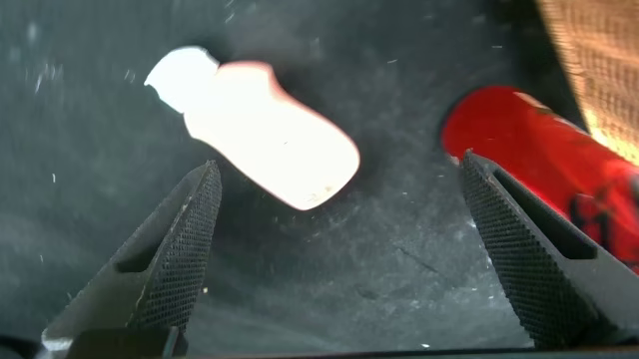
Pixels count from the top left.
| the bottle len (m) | 0.11 |
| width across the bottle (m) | 0.05 |
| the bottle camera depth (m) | 0.17 |
